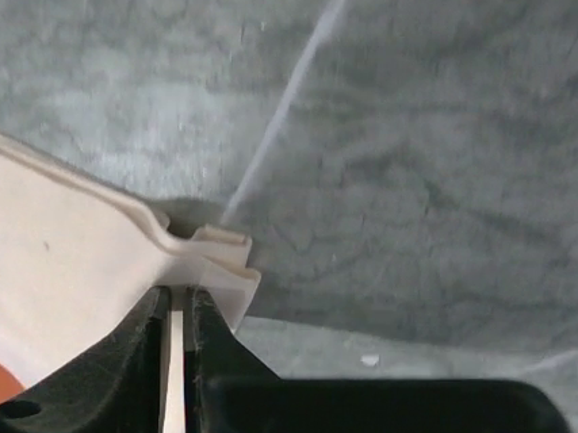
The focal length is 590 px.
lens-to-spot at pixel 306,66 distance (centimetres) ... 12.1
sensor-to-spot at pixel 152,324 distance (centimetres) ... 11.6
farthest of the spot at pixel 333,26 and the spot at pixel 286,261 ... spot at pixel 286,261
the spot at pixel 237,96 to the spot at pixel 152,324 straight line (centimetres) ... 5.1
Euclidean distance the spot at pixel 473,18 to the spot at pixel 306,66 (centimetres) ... 3.1
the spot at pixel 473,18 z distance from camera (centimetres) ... 11.2
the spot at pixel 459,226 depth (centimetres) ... 13.1
